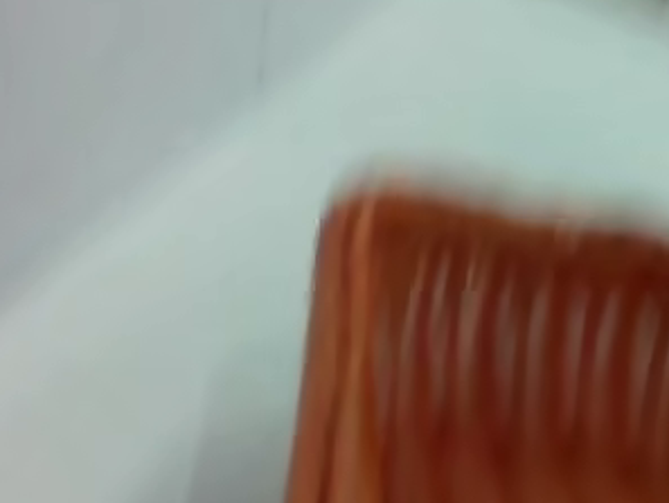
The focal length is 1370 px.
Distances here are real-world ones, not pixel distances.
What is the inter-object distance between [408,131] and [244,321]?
0.493ft

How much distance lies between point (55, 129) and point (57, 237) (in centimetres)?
4.8

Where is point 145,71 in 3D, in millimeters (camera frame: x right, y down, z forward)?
(-73, -70, 546)

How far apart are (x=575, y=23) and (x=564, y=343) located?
0.31 meters

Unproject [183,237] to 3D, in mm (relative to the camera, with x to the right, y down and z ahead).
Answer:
(-61, -6, 572)

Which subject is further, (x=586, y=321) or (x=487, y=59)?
(x=487, y=59)

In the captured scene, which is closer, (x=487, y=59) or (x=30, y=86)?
(x=30, y=86)

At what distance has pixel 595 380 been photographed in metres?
0.47

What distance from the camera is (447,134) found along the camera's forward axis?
64.4 cm

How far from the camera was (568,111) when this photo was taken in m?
0.67

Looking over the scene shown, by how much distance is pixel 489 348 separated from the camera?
47.2 centimetres

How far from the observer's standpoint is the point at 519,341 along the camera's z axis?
0.47 metres

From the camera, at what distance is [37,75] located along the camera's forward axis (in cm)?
48.2

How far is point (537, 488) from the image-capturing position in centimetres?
47.3

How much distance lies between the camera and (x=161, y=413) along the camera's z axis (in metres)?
0.50

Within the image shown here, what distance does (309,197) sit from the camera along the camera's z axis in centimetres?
60.2

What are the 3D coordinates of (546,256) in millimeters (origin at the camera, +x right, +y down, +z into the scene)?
(71, 1, 455)

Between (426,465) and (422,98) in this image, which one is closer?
(426,465)

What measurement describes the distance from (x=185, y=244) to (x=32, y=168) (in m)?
0.09

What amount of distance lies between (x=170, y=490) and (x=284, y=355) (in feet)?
0.24

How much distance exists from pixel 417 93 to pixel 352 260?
0.827 feet
